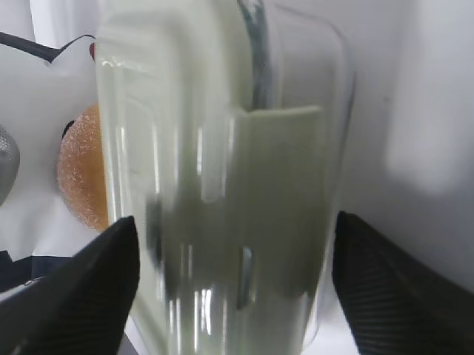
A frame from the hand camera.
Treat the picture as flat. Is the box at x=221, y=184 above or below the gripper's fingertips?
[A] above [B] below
[A]
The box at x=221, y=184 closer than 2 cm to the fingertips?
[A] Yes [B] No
[B]
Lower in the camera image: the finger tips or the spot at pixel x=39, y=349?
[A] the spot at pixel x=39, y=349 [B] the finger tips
[A]
